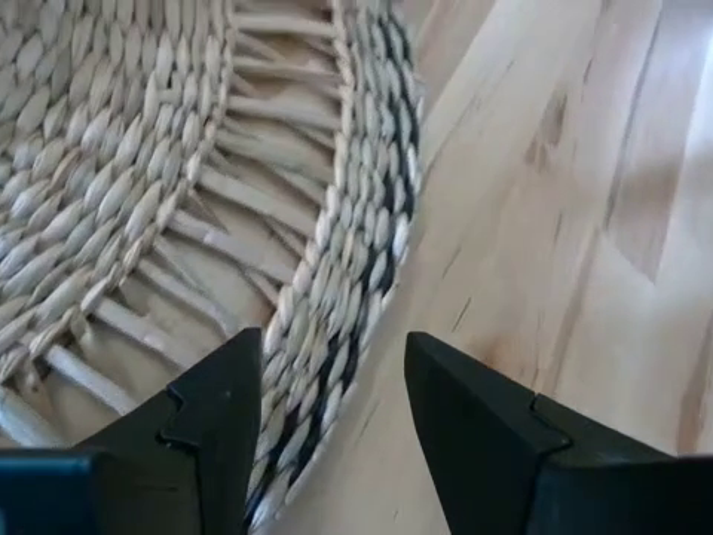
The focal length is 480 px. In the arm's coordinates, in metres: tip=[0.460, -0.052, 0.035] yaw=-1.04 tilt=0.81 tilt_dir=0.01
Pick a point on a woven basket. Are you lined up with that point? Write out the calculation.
Woven basket: at (121, 164)
Spot straight below the gripper: (308, 365)
Error right in the picture ≈ -0.051 m
Error up in the picture ≈ 0.044 m
Picture right, in the arm's axes = (cos(yaw), sin(yaw)) = (cos(-1.04), sin(-1.04)) = (0.506, -0.862)
Picture up, in the arm's axes = (-sin(yaw), cos(yaw)) = (0.862, 0.506)
Move = error right × picture right + error up × picture up = -0.051 × (0.506, -0.862) + 0.044 × (0.862, 0.506) = (0.012, 0.066) m
New position = tip + move = (0.460, -0.052) + (0.012, 0.066) = (0.472, 0.014) m
Distance to move = √(0.012² + 0.066²) = 0.067 m
Lined up (within 0.02 m)? 0.067 ≥ 0.02, so no
